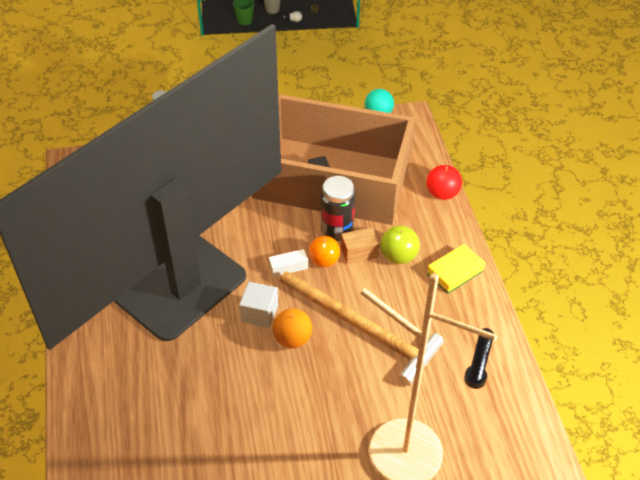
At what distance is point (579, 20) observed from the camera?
367.2 centimetres

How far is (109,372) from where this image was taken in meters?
1.580

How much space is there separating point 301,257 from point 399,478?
0.482m

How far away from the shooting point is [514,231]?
2914mm

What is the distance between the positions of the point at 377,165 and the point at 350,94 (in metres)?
1.492

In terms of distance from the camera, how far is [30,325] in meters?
2.662

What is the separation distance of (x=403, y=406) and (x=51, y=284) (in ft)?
2.050

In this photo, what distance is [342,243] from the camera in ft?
5.718

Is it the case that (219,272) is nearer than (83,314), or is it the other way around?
(83,314)

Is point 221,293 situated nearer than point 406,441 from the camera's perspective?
No

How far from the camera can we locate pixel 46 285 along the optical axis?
1.396 meters

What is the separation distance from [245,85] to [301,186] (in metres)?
0.325

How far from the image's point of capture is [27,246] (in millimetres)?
1317

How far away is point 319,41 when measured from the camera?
11.720ft

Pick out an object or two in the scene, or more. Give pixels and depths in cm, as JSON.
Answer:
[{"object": "bolt", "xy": [479, 362], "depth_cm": 118.9}, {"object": "ball", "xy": [379, 101], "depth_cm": 197.2}]

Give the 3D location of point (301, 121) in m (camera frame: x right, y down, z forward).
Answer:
(-0.040, -0.256, 1.919)

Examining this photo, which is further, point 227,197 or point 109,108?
point 109,108

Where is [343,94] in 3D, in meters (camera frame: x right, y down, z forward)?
(0.089, -0.551, 3.360)
